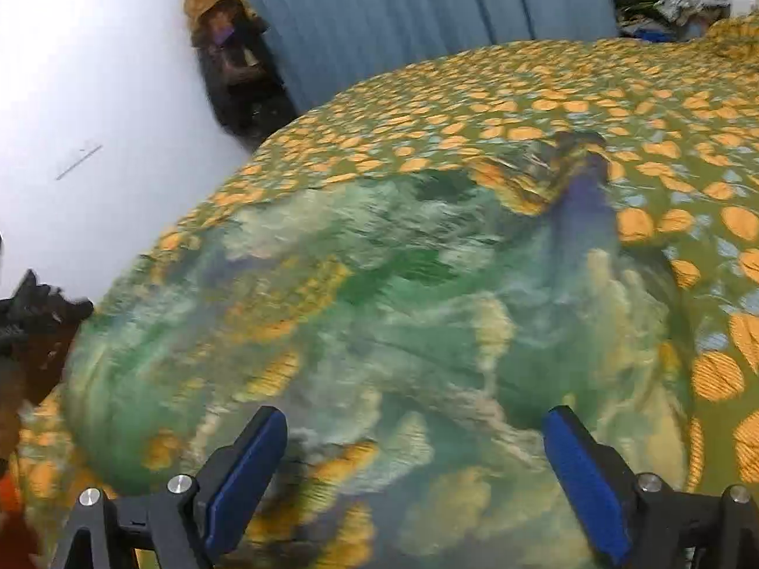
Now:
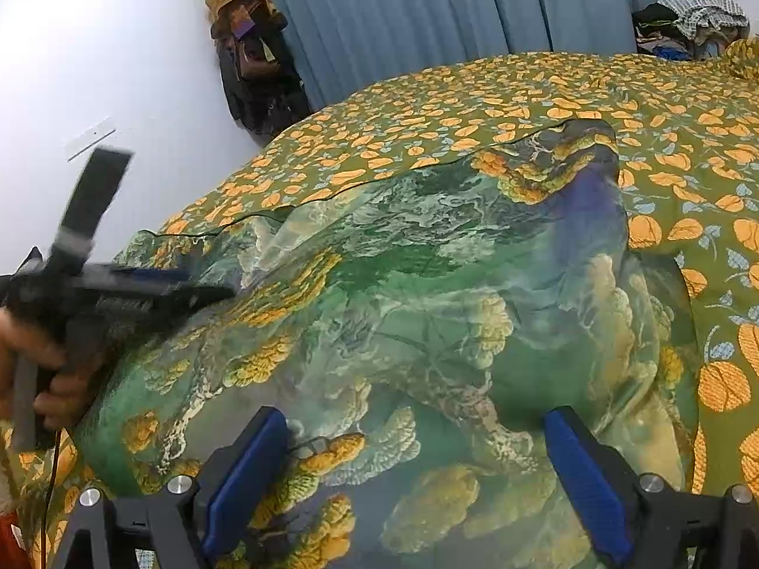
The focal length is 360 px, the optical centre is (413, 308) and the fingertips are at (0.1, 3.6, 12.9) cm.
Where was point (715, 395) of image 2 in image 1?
[708, 385]
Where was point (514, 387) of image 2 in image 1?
[517, 387]
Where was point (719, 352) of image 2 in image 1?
[711, 343]
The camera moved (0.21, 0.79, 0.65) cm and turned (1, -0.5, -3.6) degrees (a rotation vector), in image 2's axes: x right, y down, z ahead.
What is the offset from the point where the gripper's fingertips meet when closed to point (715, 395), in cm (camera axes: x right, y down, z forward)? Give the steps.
Same point in image 1: (708, 385)
Lens distortion: too large to triangulate
Estimated depth ~ 11.6 cm
Right of the camera ~ 13.6 cm
Down from the camera ~ 3.9 cm
From the fingertips = (right, down, depth) - fingertips = (13.6, 3.9, 11.6) - (0.1, 3.6, 12.9) = (13.5, 0.3, -1.3) cm
Between the fingers? no
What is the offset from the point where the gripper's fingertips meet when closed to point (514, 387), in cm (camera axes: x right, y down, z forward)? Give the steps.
Same point in image 1: (517, 387)
Lens distortion: too large to triangulate
Estimated depth ~ 12.0 cm
Right of the camera = (x - centre x) * depth / focal length = (514 - 413) * 12.0 / 360 = 3.4 cm
Down from the camera = (y - centre y) * depth / focal length = (387 - 308) * 12.0 / 360 = 2.6 cm
From the fingertips = (right, down, depth) - fingertips = (3.4, 2.6, 12.0) - (0.1, 3.6, 12.9) = (3.3, -1.0, -0.9) cm
Between the fingers? maybe
